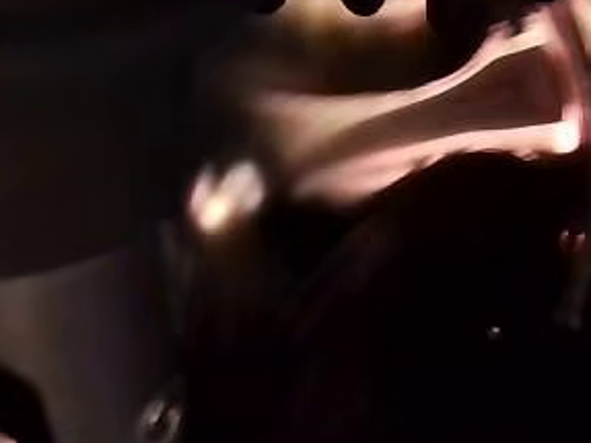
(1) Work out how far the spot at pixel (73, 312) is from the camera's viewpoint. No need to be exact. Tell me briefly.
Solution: Roughly 89 mm.
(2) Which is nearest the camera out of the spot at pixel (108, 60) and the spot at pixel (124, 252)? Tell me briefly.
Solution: It's the spot at pixel (108, 60).
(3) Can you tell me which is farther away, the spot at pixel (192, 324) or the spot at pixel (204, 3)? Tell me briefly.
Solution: The spot at pixel (192, 324), I'd say.
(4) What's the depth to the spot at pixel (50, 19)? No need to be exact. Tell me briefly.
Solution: 62 mm or so.
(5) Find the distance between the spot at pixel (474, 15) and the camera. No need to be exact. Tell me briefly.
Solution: It's 141 mm away.
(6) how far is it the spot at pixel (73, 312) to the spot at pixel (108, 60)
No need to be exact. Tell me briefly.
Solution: The distance is about 37 mm.
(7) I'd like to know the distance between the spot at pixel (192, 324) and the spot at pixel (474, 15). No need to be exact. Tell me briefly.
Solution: Close to 95 mm.
